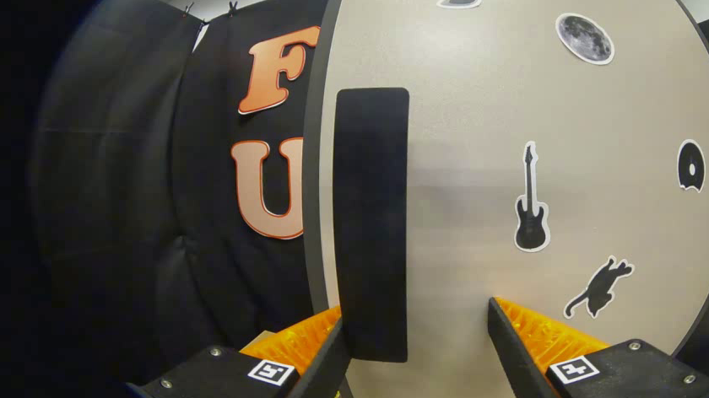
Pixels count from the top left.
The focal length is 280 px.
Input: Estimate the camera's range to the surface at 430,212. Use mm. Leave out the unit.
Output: 145
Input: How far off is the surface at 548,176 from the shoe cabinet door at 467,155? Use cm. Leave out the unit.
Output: 5.0
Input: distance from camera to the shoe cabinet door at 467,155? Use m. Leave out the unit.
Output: 0.138
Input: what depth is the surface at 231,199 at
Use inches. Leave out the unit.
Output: 31.3
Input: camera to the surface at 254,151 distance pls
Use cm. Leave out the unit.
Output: 75.1
